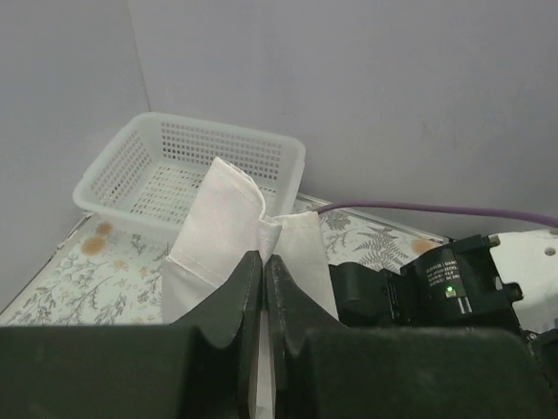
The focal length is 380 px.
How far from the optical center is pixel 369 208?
29.64 inches

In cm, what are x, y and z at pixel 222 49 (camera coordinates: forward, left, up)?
(64.5, 9.8, 27.6)

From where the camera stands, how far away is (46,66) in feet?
1.71

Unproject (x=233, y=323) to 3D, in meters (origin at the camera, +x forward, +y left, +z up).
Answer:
(0.077, 0.009, -0.024)

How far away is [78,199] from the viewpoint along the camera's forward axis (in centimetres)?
58.4

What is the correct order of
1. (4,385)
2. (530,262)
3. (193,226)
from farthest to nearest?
(530,262) → (193,226) → (4,385)

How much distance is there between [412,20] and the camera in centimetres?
51.8

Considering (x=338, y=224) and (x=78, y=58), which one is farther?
(x=338, y=224)

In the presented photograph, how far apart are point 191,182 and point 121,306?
0.29 metres

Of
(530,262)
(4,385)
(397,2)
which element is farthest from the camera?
(397,2)

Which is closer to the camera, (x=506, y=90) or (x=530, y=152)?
(x=506, y=90)

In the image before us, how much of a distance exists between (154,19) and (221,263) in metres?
0.63

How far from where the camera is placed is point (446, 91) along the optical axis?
56.8 centimetres

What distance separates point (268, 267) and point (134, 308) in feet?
1.72

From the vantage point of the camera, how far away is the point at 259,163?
0.75 metres

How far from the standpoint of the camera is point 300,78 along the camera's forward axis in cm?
63.4

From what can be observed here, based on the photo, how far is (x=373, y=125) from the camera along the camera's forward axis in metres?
0.65

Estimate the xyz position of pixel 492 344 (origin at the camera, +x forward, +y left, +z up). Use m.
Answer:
(0.033, -0.019, -0.012)

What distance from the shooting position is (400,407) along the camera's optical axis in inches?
1.16

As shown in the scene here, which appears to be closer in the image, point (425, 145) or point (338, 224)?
point (425, 145)

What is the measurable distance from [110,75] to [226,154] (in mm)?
253

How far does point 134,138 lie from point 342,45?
42.0 centimetres

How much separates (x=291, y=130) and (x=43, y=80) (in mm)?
409
